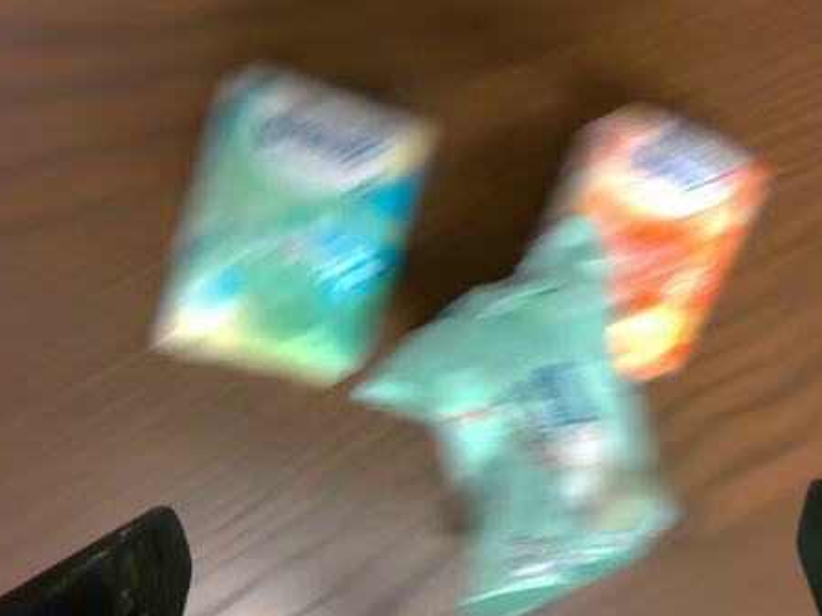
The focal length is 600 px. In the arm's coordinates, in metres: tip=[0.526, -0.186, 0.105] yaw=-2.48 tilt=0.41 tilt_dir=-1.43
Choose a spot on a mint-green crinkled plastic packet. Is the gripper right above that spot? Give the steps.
Mint-green crinkled plastic packet: at (502, 374)
Spot straight below the gripper: (412, 408)
Gap right in the image: about 0.021 m
Gap up in the image: about 0.016 m
Image right, in the arm's axes = (cos(yaw), sin(yaw)) = (cos(-2.48), sin(-2.48)) = (-0.789, -0.614)
Image up, in the arm's axes = (-sin(yaw), cos(yaw)) = (0.614, -0.789)
Move = gap right * image right + gap up * image up = 0.021 * (-0.789, -0.614) + 0.016 * (0.614, -0.789) = (-0.007, -0.026) m
Goal = tip + move = (0.526, -0.186) + (-0.007, -0.026) = (0.519, -0.212) m
Length of the move = sqrt((-0.007)^2 + (-0.026)^2) = 0.027 m
Lined up (within 0.02 m)? 0.027 >= 0.02, so no
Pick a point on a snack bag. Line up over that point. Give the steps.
Snack bag: at (313, 155)
Spot straight below the gripper: (412, 408)
Gap right in the image: about -0.028 m
Gap up in the image: about 0.074 m
Image right, in the arm's axes = (cos(yaw), sin(yaw)) = (cos(-2.48), sin(-2.48)) = (-0.789, -0.614)
Image up, in the arm's axes = (-sin(yaw), cos(yaw)) = (0.614, -0.789)
Move = gap right * image right + gap up * image up = -0.028 * (-0.789, -0.614) + 0.074 * (0.614, -0.789) = (0.068, -0.041) m
Goal = tip + move = (0.526, -0.186) + (0.068, -0.041) = (0.594, -0.227) m
Length of the move = sqrt(0.068^2 + (-0.041)^2) = 0.079 m
Lined up to begin with (within 0.02 m)? 0.079 >= 0.02, so no
